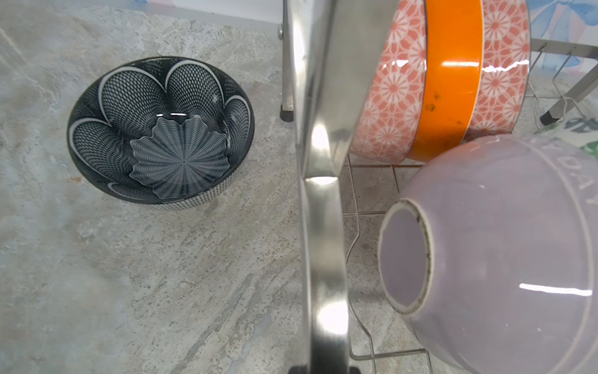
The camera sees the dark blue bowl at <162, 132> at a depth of 25.7 centimeters.
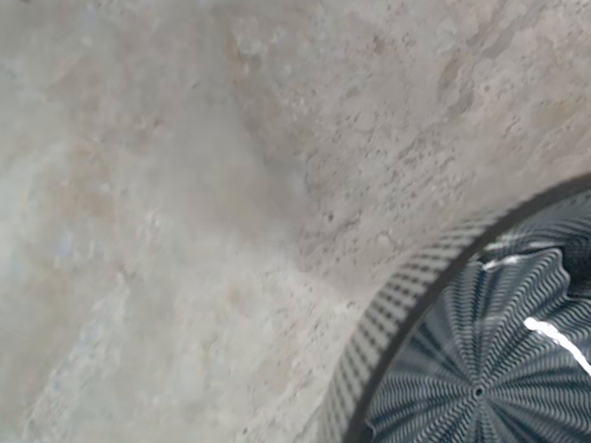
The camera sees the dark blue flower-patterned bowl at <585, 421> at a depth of 14.3 centimeters.
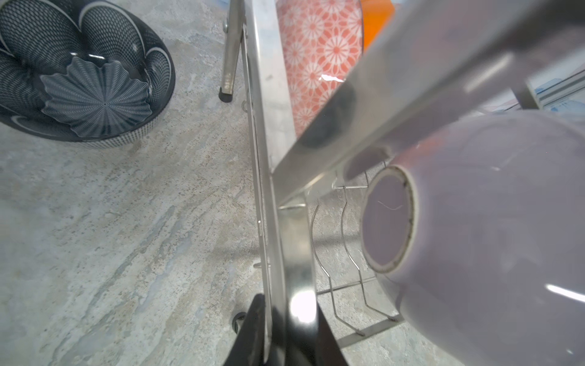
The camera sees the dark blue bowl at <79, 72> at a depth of 17.5 centimeters.
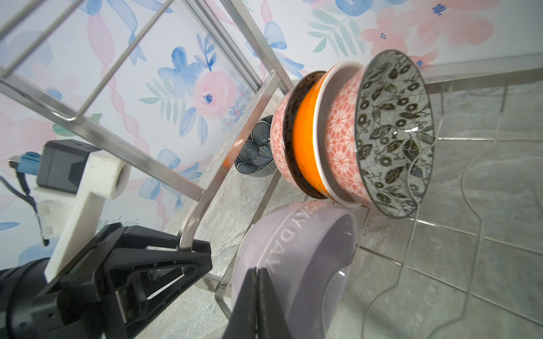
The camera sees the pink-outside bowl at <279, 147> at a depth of 16.8 centimeters.
